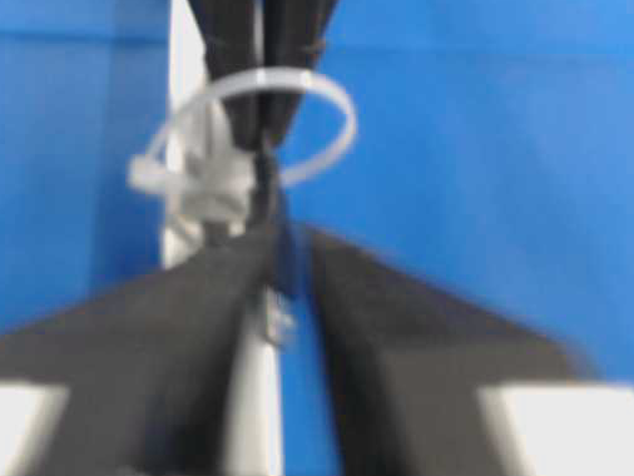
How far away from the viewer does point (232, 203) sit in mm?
228

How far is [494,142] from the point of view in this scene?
0.955 ft

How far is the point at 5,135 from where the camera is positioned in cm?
25.7

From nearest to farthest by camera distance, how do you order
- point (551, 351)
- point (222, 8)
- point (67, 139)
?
point (551, 351), point (222, 8), point (67, 139)

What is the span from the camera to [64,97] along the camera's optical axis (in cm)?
27.0

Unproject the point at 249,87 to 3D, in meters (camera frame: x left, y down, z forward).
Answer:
(0.016, -0.035, 0.186)

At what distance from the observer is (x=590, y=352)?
0.810 feet

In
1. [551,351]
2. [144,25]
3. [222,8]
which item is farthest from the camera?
[144,25]

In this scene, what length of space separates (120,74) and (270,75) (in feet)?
0.367

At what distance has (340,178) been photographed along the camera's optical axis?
271mm

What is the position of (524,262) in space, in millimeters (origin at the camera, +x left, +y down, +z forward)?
(-67, 8, 263)

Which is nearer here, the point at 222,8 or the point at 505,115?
the point at 222,8

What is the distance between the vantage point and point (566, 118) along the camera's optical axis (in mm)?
303

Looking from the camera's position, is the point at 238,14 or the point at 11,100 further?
the point at 11,100

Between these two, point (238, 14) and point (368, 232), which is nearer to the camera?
point (238, 14)

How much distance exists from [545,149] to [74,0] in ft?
0.603

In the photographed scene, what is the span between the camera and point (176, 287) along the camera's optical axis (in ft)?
0.321

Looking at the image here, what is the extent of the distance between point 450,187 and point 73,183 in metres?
0.126

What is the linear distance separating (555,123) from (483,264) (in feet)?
0.245

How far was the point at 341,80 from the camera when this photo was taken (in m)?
0.297

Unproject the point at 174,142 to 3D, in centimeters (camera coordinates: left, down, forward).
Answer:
(4.6, -3.1, 25.4)

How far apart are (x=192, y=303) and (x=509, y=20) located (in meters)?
0.272

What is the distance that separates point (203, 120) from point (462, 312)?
17.6 cm
